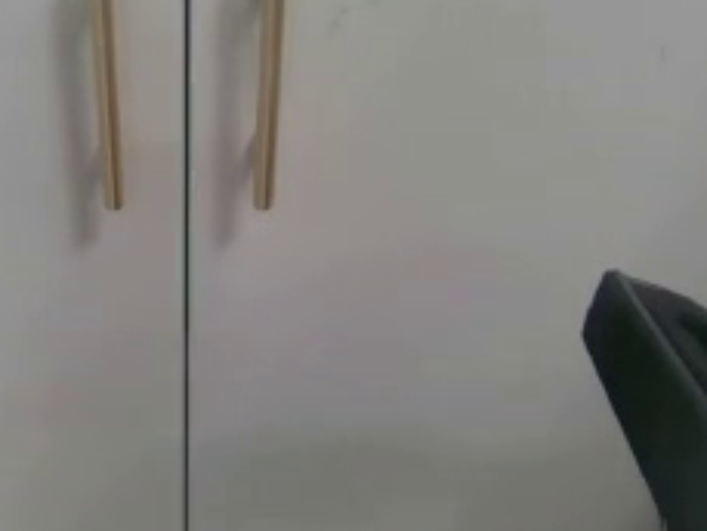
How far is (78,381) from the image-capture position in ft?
2.073

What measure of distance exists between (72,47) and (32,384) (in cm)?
24.2

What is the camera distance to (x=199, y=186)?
1.820ft

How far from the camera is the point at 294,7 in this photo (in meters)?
0.499

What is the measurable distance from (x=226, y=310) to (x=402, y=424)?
0.545ft

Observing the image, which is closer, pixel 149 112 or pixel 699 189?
pixel 149 112

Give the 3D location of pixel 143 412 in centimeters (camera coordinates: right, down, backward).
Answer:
(-14.2, 9.8, -66.0)

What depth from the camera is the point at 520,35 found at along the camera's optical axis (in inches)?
20.89

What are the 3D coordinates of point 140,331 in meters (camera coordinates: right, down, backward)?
(-0.134, 0.041, -0.613)

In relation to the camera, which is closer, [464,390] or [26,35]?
[26,35]

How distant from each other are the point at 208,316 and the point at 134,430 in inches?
4.53

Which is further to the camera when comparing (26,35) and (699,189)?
(699,189)

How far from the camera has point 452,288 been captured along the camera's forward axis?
632 millimetres

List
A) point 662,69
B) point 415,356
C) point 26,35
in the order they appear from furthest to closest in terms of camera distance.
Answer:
point 415,356 → point 662,69 → point 26,35

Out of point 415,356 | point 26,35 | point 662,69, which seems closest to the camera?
point 26,35

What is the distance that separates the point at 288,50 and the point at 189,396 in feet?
0.832

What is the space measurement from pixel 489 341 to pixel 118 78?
0.971 feet

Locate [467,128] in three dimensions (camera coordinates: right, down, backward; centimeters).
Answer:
(5.6, -7.2, -56.1)

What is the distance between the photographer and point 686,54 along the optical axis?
0.555 m

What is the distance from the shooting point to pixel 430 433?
2.346 ft

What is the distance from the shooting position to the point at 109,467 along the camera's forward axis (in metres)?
0.692

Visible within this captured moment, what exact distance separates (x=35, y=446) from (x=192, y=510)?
0.136 meters

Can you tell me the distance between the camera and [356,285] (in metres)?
0.618
